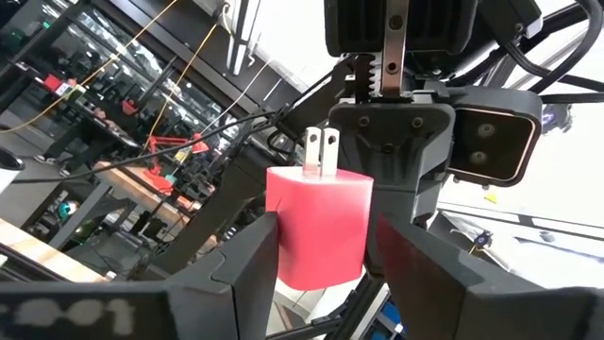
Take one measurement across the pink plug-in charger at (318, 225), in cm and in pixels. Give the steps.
True span ≈ 5.7 cm
Edge pixels: (316, 290), (321, 129)
Apparent span = sqrt((321 - 316)^2 + (290 - 129)^2) = 161 px
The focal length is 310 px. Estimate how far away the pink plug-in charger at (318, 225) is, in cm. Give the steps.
Distance from the camera = focal length * true span / apparent span = 310 * 5.7 / 161 = 11.0 cm
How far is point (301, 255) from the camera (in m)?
0.104
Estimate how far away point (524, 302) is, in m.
0.046
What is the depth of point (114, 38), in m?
4.058
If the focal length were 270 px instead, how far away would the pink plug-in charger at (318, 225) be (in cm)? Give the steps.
Distance from the camera = focal length * true span / apparent span = 270 * 5.7 / 161 = 9.6 cm
